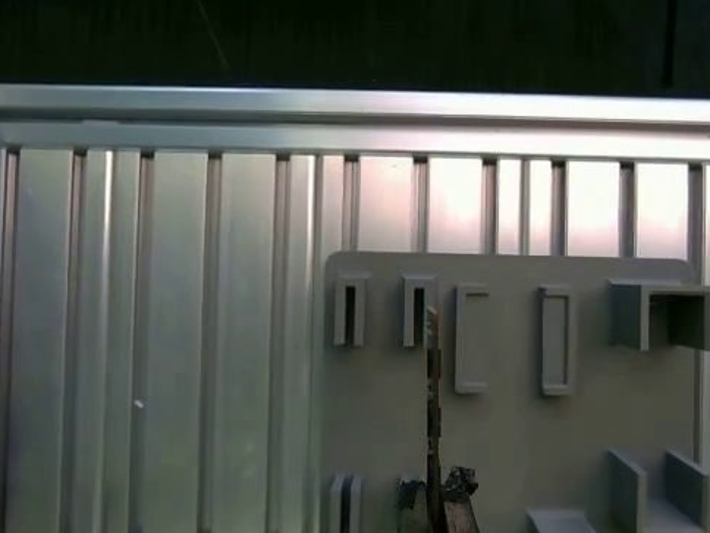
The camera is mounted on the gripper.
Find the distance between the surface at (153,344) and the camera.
about 340 millimetres
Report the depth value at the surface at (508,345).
about 320 millimetres
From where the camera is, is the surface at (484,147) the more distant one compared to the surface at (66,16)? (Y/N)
N
